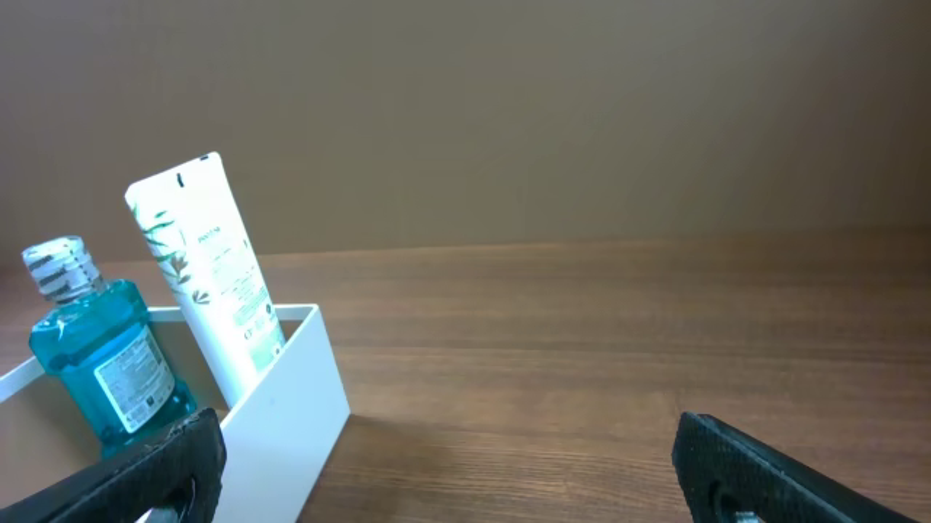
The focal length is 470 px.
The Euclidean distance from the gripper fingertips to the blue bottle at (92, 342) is 31.2 centimetres.
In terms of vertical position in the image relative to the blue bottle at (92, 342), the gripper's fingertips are further down.
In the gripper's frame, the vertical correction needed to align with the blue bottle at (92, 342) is 10.1 centimetres down.
